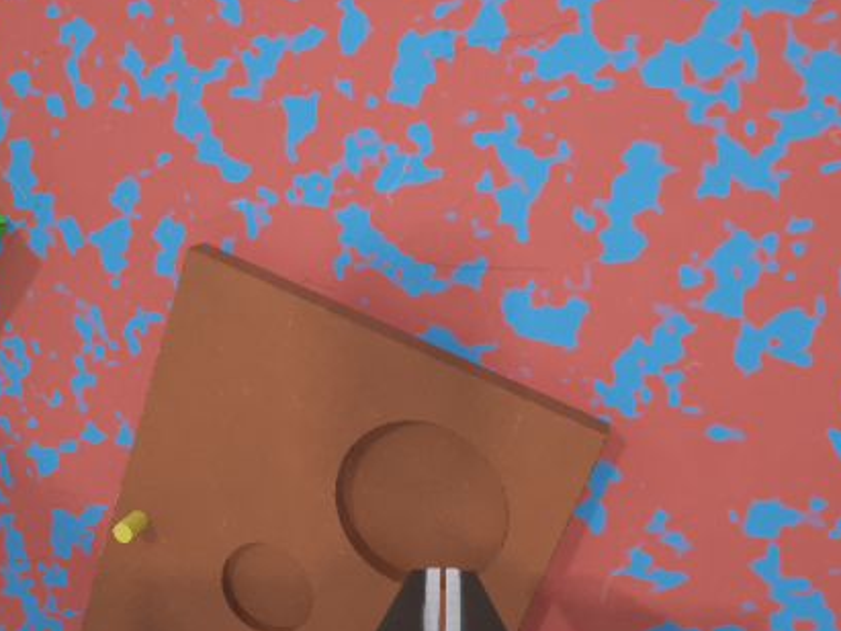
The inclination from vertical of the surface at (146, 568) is 90 degrees.
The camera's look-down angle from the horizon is 69 degrees.
